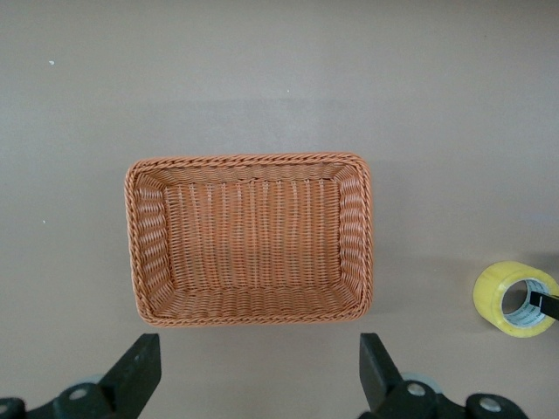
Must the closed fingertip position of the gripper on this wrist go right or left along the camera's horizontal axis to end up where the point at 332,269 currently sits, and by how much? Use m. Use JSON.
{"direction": "right", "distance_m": 0.091}

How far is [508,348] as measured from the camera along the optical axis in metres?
0.571

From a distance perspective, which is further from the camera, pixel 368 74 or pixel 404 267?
pixel 404 267

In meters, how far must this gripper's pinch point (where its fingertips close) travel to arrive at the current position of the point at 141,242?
0.370

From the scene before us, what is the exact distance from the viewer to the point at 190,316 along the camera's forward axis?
49.3cm

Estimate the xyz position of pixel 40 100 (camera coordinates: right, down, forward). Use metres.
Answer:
(-0.366, -0.171, 0.508)

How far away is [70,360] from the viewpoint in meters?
0.554

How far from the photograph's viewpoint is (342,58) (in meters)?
0.510

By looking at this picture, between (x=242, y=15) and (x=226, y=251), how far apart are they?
0.359 metres

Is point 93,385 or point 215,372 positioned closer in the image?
point 93,385

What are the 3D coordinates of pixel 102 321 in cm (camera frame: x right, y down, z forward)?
(-29.3, 17.7, 54.8)

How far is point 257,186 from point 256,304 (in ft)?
0.592

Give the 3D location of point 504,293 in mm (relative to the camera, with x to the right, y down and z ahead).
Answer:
(339, 123, 511)

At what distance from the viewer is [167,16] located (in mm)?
498

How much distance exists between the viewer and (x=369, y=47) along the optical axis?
50.9 cm

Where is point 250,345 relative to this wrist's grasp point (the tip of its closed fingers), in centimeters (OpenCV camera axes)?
(-4.2, 15.6, 39.3)

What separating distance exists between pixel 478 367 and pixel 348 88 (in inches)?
20.24

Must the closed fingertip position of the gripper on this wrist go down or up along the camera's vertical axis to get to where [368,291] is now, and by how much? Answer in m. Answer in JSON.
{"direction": "down", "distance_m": 0.050}

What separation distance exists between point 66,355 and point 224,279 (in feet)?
0.960

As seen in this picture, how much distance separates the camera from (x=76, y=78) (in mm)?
505

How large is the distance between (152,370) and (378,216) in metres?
0.452

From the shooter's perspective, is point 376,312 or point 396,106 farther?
point 376,312

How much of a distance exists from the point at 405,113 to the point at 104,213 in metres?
0.495

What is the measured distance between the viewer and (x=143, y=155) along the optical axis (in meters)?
0.521

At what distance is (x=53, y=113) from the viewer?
20.09 inches
